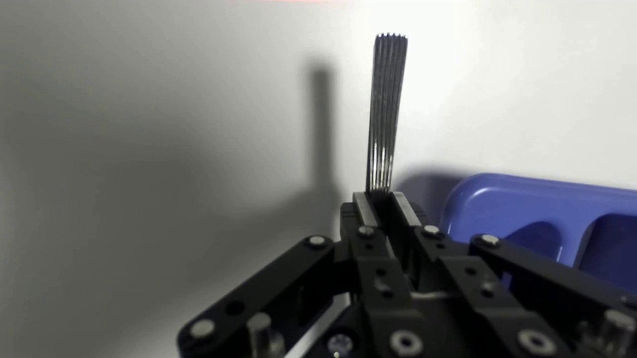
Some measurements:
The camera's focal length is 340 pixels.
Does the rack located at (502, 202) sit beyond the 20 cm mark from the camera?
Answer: No
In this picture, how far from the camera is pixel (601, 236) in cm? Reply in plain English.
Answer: In camera coordinates, pixel (601, 236) has a depth of 22.7 cm.
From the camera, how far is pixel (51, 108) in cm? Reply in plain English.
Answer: Measured from the camera, pixel (51, 108) is 17.6 cm away.
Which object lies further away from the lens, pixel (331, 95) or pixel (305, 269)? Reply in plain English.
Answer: For pixel (331, 95) versus pixel (305, 269), the deeper object is pixel (331, 95).
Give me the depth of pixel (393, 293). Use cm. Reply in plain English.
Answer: In camera coordinates, pixel (393, 293) has a depth of 8.8 cm.
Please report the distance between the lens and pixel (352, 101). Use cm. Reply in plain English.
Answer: The z-distance from the camera to pixel (352, 101) is 19.4 cm.
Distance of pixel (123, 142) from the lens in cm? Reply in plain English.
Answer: The distance from the camera to pixel (123, 142) comes out to 18.4 cm.
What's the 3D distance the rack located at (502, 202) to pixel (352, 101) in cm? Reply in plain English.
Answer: The vector from the rack located at (502, 202) to pixel (352, 101) has a length of 9.4 cm.
